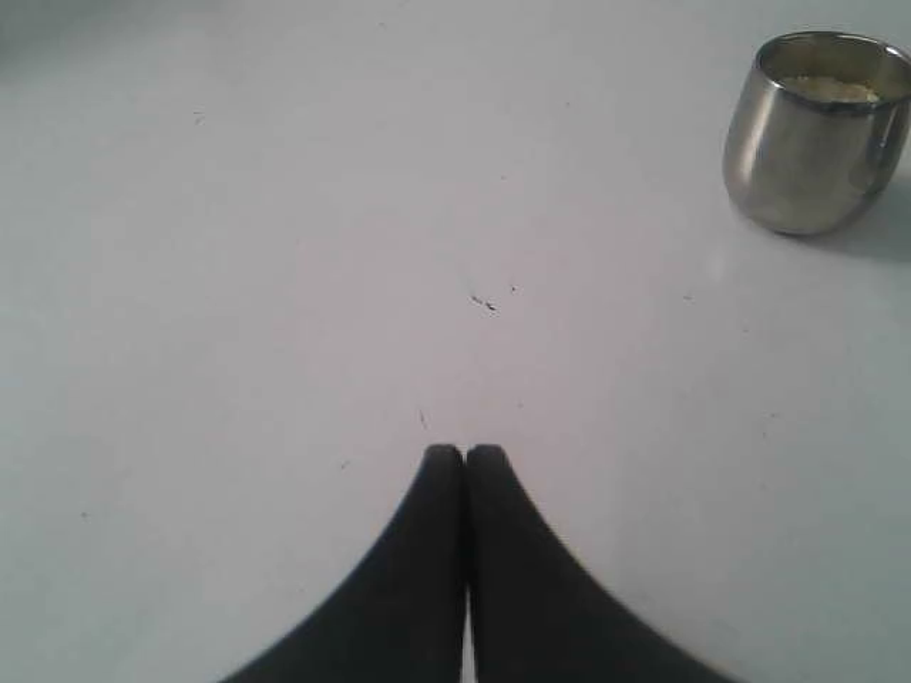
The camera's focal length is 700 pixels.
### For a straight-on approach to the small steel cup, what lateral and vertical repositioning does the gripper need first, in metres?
0.15 metres right, then 0.03 metres up

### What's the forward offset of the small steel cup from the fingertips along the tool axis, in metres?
approximately 0.20 metres

